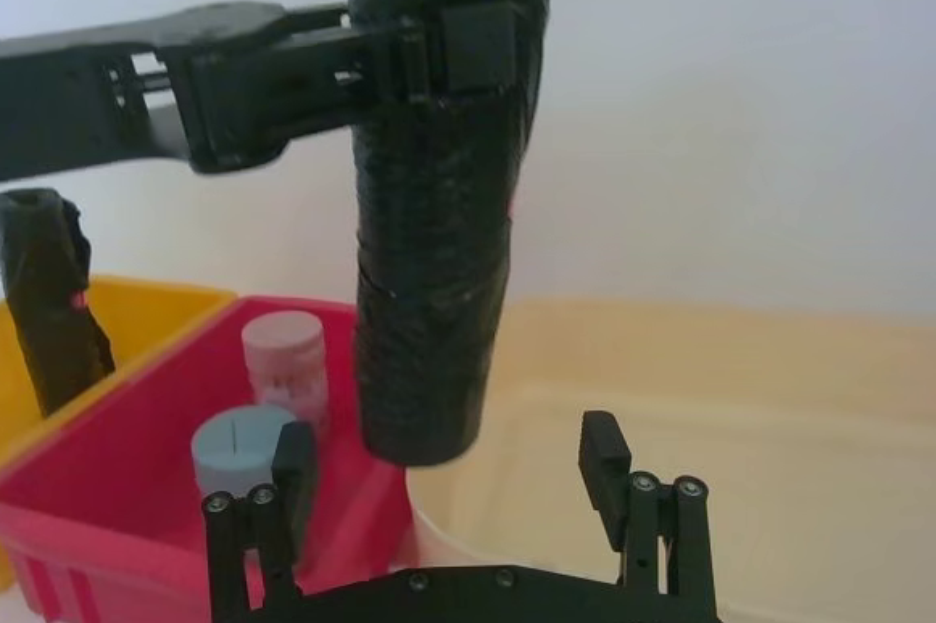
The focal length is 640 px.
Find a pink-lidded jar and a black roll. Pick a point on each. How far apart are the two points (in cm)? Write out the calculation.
Pink-lidded jar: pixel (282, 342), depth ≈ 37.7 cm
Black roll: pixel (42, 245), depth ≈ 37.6 cm
Difference across the image ≈ 15.6 cm
Depth difference = 37.7 - 37.6 = 0.1 cm
Total distance = √(difference across the image² + depth difference²) = √(15.6² + 0.1²) = 15.6 cm
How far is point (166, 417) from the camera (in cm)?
38.6
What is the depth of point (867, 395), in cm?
41.0
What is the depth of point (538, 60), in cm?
15.7
